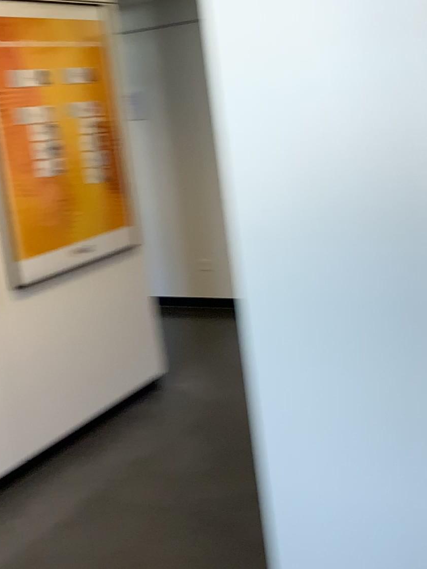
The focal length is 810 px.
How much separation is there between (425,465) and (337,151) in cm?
47

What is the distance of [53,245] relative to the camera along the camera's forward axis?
380 centimetres

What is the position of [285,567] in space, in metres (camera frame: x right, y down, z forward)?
(0.12, 0.46, 1.38)

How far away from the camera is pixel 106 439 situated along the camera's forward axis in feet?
13.1

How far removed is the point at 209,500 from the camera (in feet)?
10.9

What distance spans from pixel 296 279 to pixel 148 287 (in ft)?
10.7

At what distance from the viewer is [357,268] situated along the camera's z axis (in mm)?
1167

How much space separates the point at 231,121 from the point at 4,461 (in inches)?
108

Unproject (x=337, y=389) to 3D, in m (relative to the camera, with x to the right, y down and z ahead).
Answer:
(0.19, 0.16, 1.23)

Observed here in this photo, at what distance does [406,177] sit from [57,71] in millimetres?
2970

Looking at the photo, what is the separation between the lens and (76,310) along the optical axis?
397 cm

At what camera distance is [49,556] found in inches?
121

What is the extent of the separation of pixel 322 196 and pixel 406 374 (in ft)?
0.92

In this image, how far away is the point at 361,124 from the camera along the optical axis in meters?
1.11

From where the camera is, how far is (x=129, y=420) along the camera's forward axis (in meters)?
4.17

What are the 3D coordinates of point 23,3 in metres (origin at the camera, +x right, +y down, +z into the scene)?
(-0.86, -1.26, 3.55)

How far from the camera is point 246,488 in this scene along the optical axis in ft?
11.1
